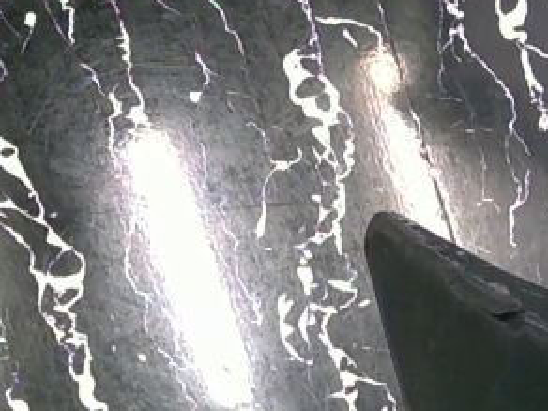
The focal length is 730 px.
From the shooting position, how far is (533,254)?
43.7 cm

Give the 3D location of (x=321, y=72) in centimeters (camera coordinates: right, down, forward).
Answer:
(2.5, -7.1, 38.9)

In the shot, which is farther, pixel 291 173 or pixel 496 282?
pixel 291 173

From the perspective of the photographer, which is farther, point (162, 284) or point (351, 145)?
point (351, 145)

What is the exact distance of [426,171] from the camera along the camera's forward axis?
1.354ft

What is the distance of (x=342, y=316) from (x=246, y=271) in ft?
0.19

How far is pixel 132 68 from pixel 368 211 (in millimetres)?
147

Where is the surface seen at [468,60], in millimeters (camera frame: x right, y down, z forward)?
(106, -81, 418)

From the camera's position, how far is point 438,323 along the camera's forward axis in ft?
0.40

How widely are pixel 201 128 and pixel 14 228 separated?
0.10 meters

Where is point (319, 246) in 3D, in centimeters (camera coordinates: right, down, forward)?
(2.3, 2.1, 39.4)

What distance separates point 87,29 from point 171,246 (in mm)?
117

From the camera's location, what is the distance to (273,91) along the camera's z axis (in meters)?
0.38

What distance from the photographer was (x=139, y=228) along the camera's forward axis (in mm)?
362

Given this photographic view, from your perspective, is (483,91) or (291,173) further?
(483,91)

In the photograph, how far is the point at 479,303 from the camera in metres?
0.11

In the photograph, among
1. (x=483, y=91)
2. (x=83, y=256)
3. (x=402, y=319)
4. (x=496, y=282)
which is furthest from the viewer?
(x=483, y=91)

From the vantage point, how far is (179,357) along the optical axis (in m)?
0.37

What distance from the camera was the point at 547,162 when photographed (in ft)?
1.44

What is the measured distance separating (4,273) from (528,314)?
0.29m

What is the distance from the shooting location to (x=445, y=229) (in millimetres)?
418

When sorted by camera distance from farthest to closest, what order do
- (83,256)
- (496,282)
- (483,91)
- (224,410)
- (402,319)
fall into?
(483,91) → (224,410) → (83,256) → (402,319) → (496,282)

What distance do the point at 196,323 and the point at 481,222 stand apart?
0.553ft
